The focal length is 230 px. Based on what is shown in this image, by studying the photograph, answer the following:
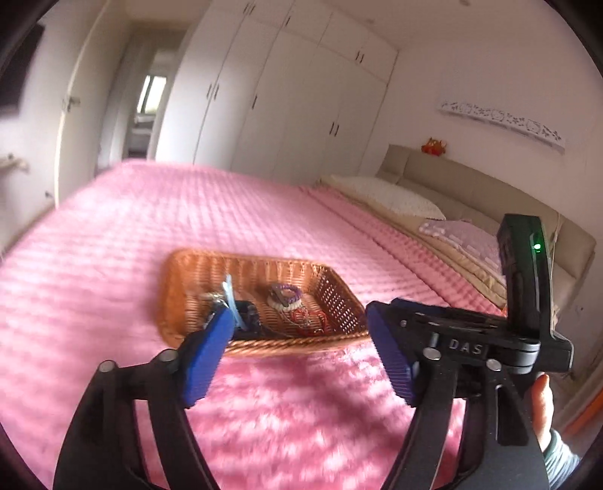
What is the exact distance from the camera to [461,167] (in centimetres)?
127.7

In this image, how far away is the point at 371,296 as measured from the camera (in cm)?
51.5

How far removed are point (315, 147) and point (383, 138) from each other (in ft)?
2.468

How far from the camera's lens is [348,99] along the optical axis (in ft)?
6.567

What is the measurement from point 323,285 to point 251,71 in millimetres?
2004

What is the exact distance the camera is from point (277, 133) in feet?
6.369

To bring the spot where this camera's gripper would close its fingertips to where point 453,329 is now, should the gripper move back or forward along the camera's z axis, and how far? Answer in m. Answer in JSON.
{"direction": "back", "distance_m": 0.024}

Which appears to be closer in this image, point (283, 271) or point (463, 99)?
point (283, 271)

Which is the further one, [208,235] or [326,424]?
[208,235]

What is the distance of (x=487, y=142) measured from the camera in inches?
46.65

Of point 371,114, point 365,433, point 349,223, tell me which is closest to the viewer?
point 365,433

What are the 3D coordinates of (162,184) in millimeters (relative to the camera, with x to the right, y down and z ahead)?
(-525, -245, 736)

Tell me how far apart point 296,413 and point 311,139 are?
227.3 centimetres

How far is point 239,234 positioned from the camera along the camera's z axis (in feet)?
1.878

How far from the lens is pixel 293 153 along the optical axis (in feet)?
6.904

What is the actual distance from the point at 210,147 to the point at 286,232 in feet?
5.046

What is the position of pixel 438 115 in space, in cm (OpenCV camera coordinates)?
(122.0, -119.9, 154.7)

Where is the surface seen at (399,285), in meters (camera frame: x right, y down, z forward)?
(0.280, 0.103, 0.620)

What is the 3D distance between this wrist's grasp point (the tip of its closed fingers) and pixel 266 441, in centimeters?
16.7

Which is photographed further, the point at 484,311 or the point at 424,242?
the point at 424,242

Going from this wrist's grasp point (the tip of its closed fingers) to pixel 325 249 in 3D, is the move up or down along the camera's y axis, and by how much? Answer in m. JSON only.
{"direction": "up", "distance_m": 0.035}

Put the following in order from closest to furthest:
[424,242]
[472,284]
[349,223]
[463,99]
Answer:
[472,284] < [424,242] < [349,223] < [463,99]

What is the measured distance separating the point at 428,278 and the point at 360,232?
1.194 feet

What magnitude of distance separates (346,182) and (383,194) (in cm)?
32.9

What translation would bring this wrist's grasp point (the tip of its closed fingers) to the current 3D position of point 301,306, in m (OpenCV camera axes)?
(0.000, 0.060, 0.247)

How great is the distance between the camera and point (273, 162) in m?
2.069

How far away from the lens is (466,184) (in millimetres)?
1242
